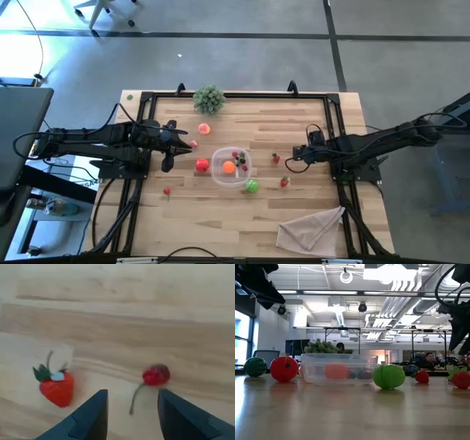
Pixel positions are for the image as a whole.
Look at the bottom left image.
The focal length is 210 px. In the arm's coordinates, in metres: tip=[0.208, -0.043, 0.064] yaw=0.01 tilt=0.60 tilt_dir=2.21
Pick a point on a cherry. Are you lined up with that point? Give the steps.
Cherry: at (155, 375)
Spot straight below the gripper: (161, 393)
Gap right in the picture ≈ -0.002 m
Gap up in the picture ≈ 0.015 m
Picture right, in the arm's axes = (cos(yaw), sin(yaw)) = (cos(0.01), sin(0.01)) = (1.000, 0.010)
Picture up, in the arm's axes = (-sin(yaw), cos(yaw)) = (-0.010, 1.000)
Move = gap right × picture right + gap up × picture up = -0.002 × (1.000, 0.010) + 0.015 × (-0.010, 1.000) = (-0.002, 0.015) m
Goal = tip + move = (0.208, -0.043) + (-0.002, 0.015) = (0.206, -0.028) m
Length of the move = √((-0.002)² + 0.015²) = 0.015 m
Lined up (within 0.02 m)? 0.015 < 0.02, so yes
